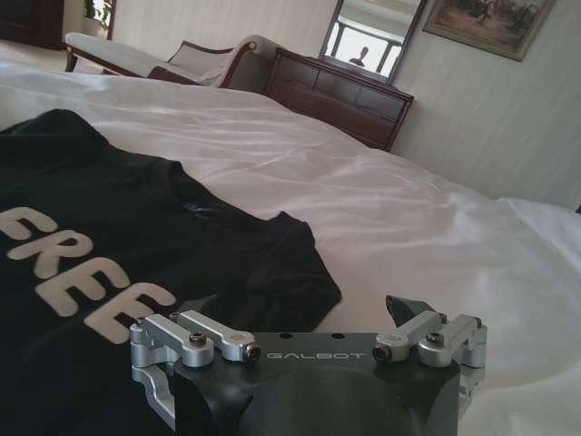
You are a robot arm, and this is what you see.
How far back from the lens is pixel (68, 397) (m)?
0.185 m
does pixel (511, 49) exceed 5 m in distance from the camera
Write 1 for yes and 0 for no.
0
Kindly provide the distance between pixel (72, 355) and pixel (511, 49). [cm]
343.6 cm
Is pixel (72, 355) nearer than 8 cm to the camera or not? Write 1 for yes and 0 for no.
0
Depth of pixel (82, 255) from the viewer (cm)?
26.8 cm
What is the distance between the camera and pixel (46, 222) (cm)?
28.0 cm
